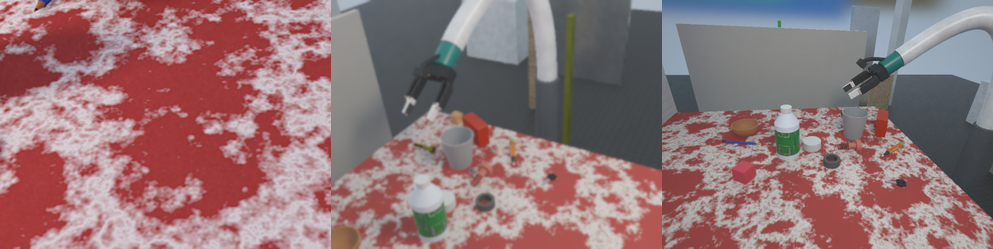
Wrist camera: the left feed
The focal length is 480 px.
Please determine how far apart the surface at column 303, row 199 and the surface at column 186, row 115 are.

about 9.8 centimetres

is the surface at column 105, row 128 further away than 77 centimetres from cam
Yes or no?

no

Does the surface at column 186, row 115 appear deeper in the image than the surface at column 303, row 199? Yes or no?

yes

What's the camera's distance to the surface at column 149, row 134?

about 31.0 centimetres

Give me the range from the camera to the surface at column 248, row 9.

about 40.0 centimetres

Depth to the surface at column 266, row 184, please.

about 26.8 centimetres

